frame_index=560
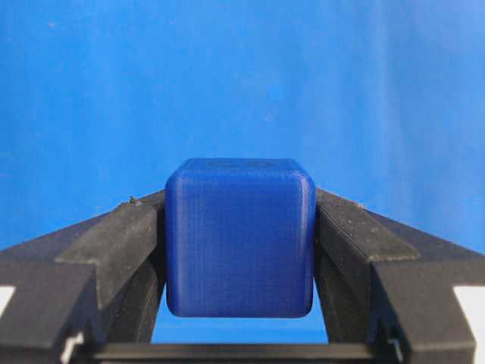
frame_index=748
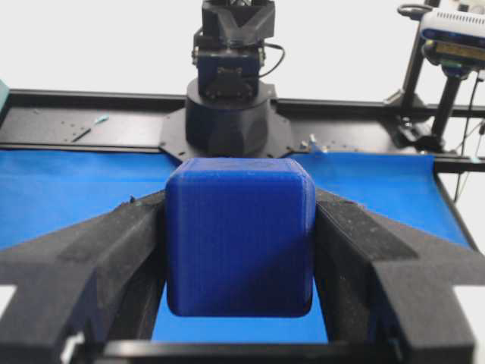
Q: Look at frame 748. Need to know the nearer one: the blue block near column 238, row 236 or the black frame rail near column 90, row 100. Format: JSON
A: {"value": "blue block"}
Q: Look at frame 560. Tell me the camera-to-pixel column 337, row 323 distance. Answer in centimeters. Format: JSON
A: {"value_cm": 13.0}
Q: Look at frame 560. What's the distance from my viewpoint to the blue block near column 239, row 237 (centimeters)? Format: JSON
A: {"value_cm": 13.3}
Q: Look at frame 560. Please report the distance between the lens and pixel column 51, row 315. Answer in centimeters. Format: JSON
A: {"value_cm": 9.0}
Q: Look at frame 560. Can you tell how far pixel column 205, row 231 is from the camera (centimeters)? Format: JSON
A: {"value_cm": 13.2}
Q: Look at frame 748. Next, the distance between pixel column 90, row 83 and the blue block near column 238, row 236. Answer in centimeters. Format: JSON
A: {"value_cm": 87.6}
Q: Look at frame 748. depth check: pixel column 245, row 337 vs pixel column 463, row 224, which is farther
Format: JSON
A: {"value": "pixel column 463, row 224"}
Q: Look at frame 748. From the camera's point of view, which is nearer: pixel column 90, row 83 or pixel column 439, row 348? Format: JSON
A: {"value": "pixel column 439, row 348"}
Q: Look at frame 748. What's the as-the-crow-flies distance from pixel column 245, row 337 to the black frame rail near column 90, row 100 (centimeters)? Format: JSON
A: {"value_cm": 55.0}
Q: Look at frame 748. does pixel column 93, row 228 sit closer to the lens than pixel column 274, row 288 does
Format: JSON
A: {"value": true}
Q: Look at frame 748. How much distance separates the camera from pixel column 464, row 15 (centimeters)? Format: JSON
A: {"value_cm": 44.9}
